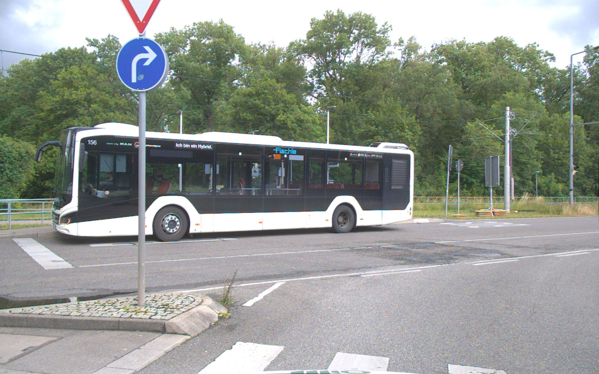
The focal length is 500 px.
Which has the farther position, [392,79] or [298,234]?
[392,79]

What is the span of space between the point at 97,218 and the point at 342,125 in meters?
56.9

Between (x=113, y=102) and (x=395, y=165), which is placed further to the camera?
(x=113, y=102)

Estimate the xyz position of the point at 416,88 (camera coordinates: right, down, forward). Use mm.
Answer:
(13788, -11226, 62012)

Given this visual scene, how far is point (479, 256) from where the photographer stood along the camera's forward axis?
11.7 meters

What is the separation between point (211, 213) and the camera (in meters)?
14.5

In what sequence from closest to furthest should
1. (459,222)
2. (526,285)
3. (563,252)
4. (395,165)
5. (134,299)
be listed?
(134,299), (526,285), (563,252), (395,165), (459,222)

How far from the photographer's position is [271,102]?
1669 inches

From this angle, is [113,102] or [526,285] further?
[113,102]

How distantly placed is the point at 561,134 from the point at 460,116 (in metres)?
15.2

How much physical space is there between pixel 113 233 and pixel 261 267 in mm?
5338

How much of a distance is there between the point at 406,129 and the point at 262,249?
140 feet

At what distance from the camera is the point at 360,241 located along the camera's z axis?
47.9ft

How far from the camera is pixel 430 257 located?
11362 millimetres

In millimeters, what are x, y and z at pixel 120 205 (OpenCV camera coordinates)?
(-4758, 543, 13046)

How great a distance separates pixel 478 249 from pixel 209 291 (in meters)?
8.22

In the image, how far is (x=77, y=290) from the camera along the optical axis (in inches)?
288

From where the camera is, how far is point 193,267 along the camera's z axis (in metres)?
9.42

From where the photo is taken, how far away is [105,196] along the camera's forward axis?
511 inches

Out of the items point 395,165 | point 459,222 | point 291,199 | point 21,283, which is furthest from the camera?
point 459,222

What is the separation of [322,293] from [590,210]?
3095 centimetres

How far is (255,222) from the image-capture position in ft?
50.0

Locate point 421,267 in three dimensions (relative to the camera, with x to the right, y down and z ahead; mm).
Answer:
(2276, 1553, 9759)
